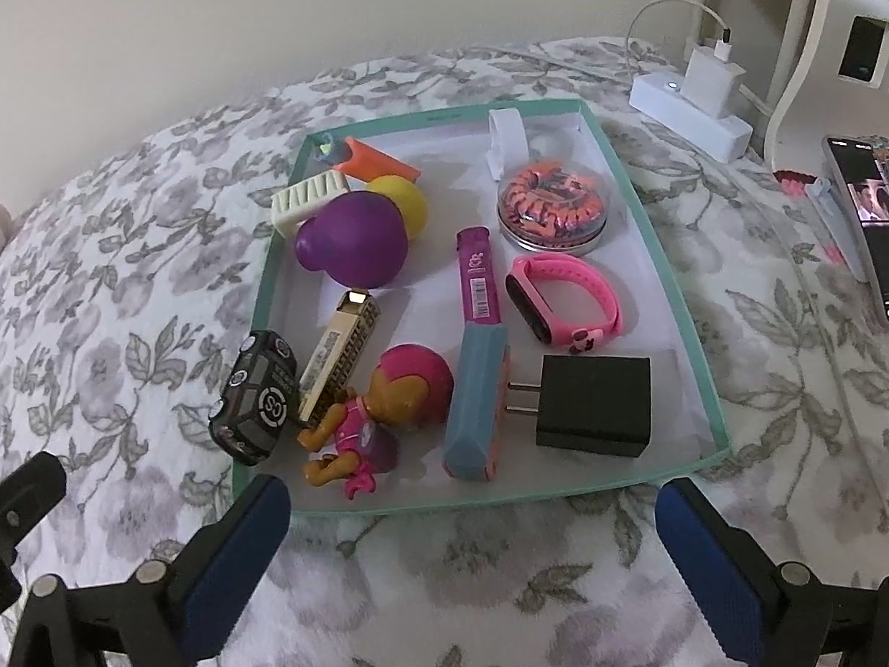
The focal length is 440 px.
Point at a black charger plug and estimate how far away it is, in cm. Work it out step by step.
Location: (594, 406)
Edge pixels: (577, 449), (581, 354)
Size in pixels = √((581 - 577)² + (449 - 354)²) = 95 px
Actual size ≈ 4.3 cm
Depth = focal length × actual size / size in pixels = 440 × 4.3 / 95 = 19.9 cm
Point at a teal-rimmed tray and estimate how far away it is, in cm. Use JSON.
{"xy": [670, 282], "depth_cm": 21.8}
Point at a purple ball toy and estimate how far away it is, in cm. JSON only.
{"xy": [354, 243], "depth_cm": 22.6}
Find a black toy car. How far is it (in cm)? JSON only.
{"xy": [255, 397], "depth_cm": 18.3}
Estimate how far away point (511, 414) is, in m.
0.217
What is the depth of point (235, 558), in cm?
7.4
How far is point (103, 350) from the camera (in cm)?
27.0
